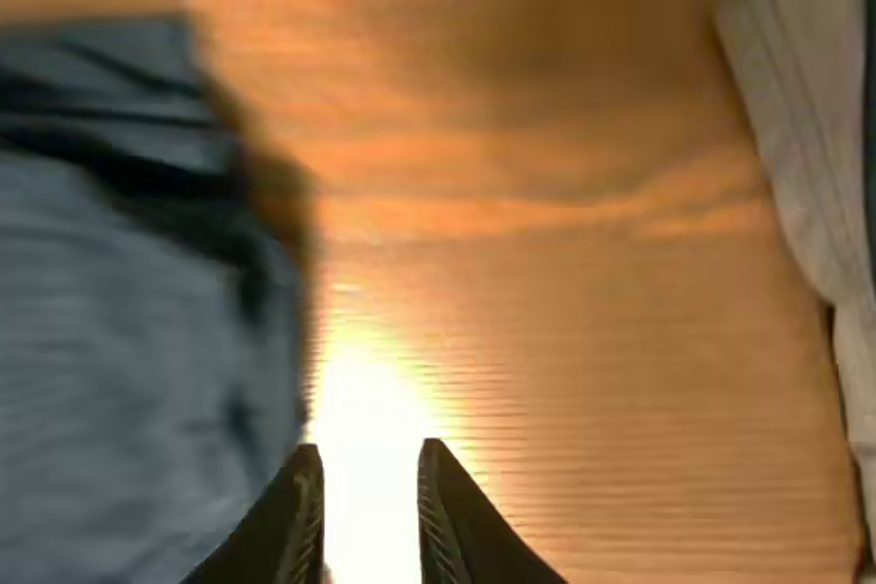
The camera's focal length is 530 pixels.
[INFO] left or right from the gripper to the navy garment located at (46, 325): left
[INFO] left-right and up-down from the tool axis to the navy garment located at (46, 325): left: 16.2 cm, down: 5.4 cm
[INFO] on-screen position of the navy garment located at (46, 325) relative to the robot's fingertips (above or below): above
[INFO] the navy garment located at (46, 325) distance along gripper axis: 15.9 cm
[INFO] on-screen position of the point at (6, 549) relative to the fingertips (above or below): below
